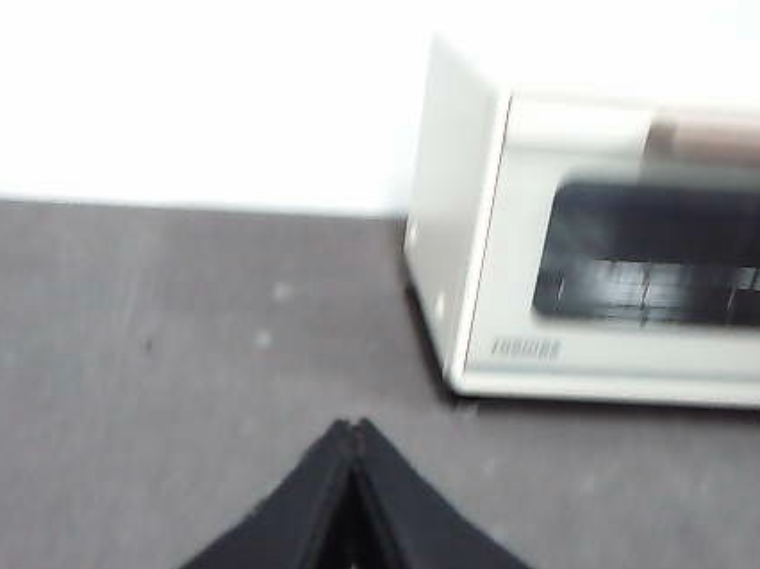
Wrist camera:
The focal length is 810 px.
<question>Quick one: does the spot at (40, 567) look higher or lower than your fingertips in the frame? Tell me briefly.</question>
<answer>The spot at (40, 567) is lower in the frame.</answer>
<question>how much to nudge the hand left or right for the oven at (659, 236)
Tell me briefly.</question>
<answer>Approximately 6.6 inches to the right.</answer>
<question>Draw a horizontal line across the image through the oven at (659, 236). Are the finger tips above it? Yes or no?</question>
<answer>No.</answer>
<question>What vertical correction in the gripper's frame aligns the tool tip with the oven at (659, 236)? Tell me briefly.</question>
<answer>Go 2.4 inches down.</answer>
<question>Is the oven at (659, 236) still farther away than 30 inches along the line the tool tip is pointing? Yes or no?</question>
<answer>No.</answer>
